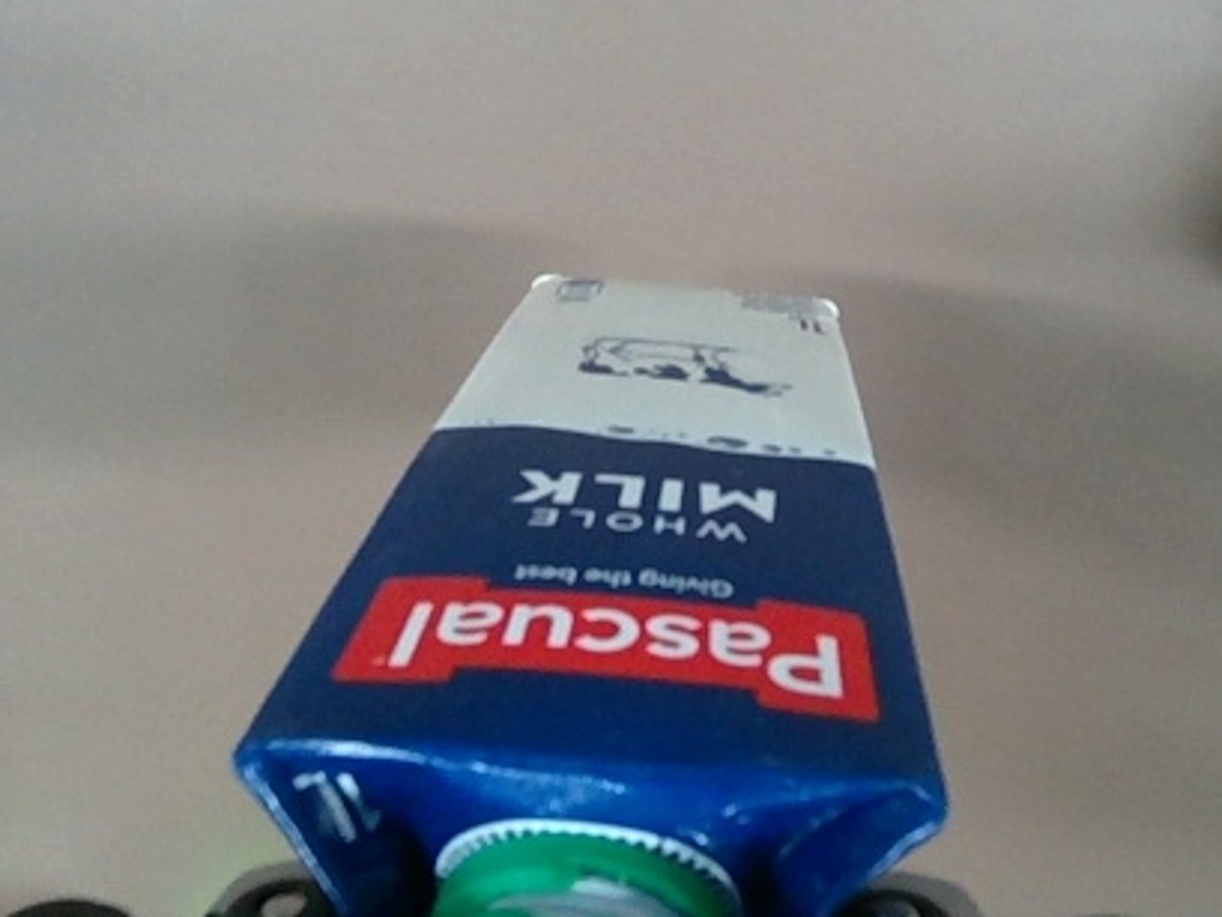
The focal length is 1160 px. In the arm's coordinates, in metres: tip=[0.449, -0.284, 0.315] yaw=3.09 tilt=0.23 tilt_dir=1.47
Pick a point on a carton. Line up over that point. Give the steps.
Carton: at (622, 628)
Going straight down, the gripper lands at: (672, 317)
Gap right in the image ≈ 0.004 m
Gap up in the image ≈ 0.048 m, after correcting for the viewing angle (in raw pixels, the point is below the landing spot)
Image right, in the arm's axes = (cos(yaw), sin(yaw)) = (cos(3.09), sin(3.09)) = (-0.999, 0.052)
Image up, in the arm's axes = (-sin(yaw), cos(yaw)) = (-0.052, -0.999)
Move = gap right × image right + gap up × image up = 0.004 × (-0.999, 0.052) + 0.048 × (-0.052, -0.999) = (-0.006, -0.048) m
Target = tip + move = (0.449, -0.284) + (-0.006, -0.048) = (0.443, -0.332) m
Length of the move = √((-0.006)² + (-0.048)²) = 0.048 m
Lined up before moving (within 0.02 m)? 0.048 ≥ 0.02, so no
